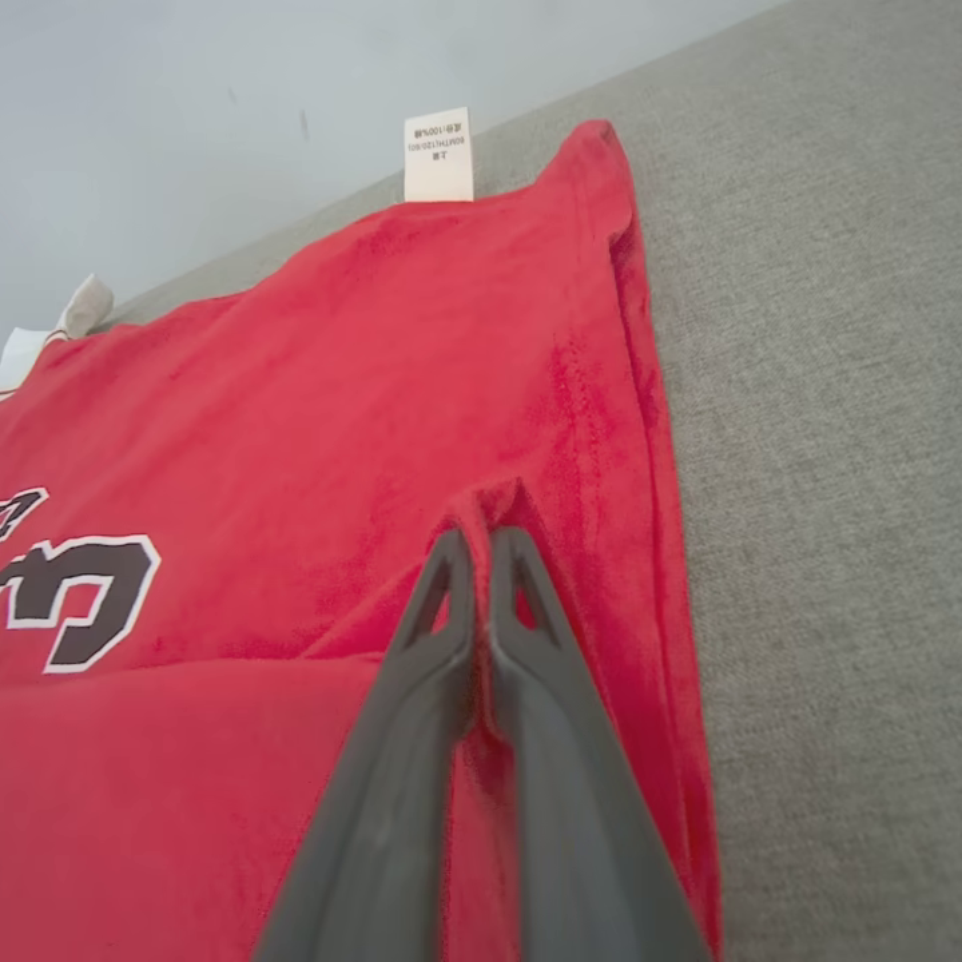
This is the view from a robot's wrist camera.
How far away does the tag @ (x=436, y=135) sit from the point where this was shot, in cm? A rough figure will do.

24 centimetres

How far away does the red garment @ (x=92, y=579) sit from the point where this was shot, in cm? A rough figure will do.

20 centimetres

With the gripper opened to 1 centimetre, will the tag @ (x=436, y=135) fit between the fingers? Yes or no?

no

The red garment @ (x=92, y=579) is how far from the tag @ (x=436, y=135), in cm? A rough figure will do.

20 centimetres

